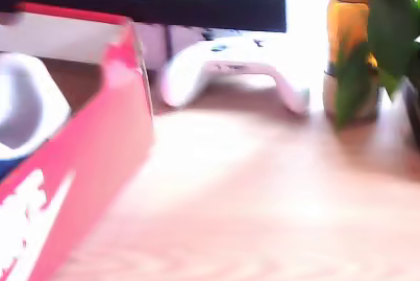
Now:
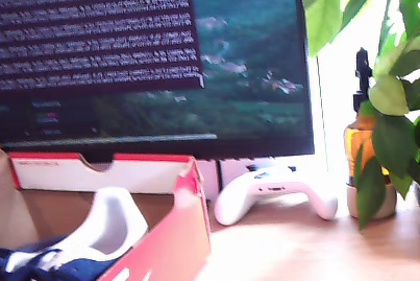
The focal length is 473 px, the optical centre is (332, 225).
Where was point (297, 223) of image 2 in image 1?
[261, 113]
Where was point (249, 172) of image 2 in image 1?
[205, 42]
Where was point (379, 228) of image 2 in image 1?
[358, 131]
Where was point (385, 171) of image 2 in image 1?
[372, 61]
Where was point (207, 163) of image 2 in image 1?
[150, 26]
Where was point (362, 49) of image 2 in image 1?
out of view
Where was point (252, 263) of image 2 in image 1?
[206, 162]
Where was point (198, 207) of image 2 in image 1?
[137, 86]
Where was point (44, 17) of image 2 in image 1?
out of view
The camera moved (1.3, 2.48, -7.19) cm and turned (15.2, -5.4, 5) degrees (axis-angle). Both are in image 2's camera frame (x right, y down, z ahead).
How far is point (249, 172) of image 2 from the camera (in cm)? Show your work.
In image 1: (205, 42)
Lens distortion: small
With the camera's turn undone = (205, 42) rotated by (-15.2, 5.4, -5) degrees = (249, 187)
Shift in y = 187 - 172 = 15 px
Pixels from centre = 187 - 225 = -38 px
Depth = (focal length * move down - pixels from centre * move ahead) / shift = (473 * 2.48 - (-38) * (-7.19)) / 15 = (1173.04 - 273.22) / 15 = 899.82 / 15 = 60.0 cm
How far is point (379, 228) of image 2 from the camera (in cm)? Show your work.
In image 1: (358, 131)
Lens distortion: small
With the camera's turn undone = (358, 131) rotated by (-15.2, 5.4, -5) degrees = (400, 254)
Shift in y = 254 - 228 = 26 px
Pixels from centre = 254 - 225 = 29 px
Depth = (focal length * move down - pixels from centre * move ahead) / shift = (473 * 2.48 - 29 * (-7.19)) / 26 = (1173.04 - (-208.51)) / 26 = 1381.55 / 26 = 53.1 cm
